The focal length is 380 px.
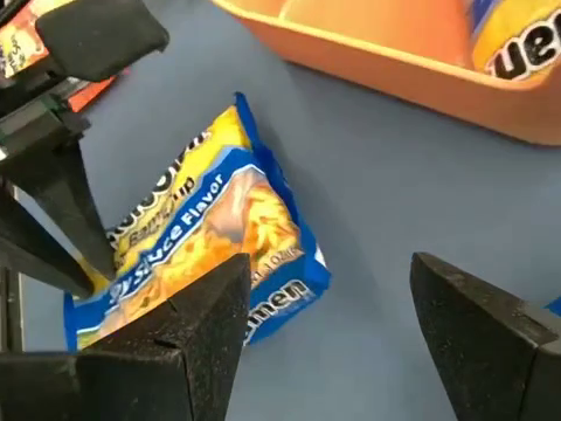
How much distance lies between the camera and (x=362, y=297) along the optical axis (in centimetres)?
15.0

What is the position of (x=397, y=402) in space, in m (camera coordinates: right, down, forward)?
(0.041, 0.068, 0.133)

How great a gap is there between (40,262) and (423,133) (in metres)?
0.17

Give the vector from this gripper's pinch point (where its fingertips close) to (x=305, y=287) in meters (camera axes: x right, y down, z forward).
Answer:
(-0.008, 0.010, 0.032)

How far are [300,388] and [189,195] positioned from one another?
0.301 feet

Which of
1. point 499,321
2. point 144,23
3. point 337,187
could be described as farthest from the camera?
point 337,187

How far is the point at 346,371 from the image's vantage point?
0.474 feet

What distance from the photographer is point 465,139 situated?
148 millimetres

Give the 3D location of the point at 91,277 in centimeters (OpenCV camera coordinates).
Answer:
(-9.0, 3.2, 18.9)

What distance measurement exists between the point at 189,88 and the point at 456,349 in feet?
0.70

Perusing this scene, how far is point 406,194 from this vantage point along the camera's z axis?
0.15 meters

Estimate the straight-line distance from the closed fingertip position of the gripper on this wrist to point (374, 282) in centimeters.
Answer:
4.6

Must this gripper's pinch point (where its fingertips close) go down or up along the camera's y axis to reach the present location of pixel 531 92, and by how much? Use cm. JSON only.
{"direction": "up", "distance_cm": 4.8}

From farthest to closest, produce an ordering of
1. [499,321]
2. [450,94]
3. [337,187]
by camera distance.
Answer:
[337,187]
[450,94]
[499,321]

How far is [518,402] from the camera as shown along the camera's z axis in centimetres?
6.3

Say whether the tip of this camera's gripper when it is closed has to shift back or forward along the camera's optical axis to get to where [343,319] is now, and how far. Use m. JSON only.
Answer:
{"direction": "forward", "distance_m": 0.043}

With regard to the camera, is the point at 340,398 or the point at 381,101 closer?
the point at 340,398

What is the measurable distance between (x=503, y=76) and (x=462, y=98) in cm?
1.5

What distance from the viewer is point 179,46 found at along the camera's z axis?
10.25 inches

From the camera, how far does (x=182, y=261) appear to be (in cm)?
15.4

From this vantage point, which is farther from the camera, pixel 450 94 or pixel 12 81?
pixel 12 81

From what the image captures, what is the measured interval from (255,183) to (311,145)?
0.147 ft

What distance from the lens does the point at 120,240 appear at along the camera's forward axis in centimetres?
18.7

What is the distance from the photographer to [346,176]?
16.9 centimetres

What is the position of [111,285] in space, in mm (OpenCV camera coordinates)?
(-75, 34, 176)

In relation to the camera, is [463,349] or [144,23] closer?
[463,349]

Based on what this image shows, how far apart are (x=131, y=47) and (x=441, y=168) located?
0.13 metres
